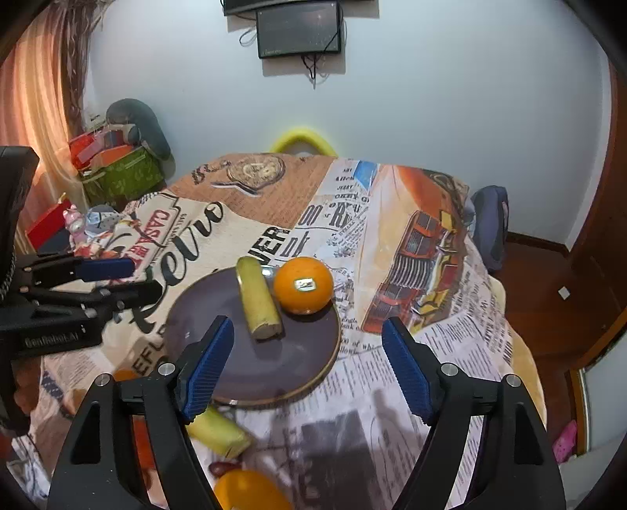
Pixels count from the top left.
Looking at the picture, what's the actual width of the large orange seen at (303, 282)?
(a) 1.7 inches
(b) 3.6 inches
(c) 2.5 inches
(c) 2.5 inches
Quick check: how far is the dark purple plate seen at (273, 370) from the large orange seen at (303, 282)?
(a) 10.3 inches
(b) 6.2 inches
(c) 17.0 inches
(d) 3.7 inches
(d) 3.7 inches
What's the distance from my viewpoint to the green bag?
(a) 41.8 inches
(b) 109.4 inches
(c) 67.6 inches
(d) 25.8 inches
(a) 41.8 inches
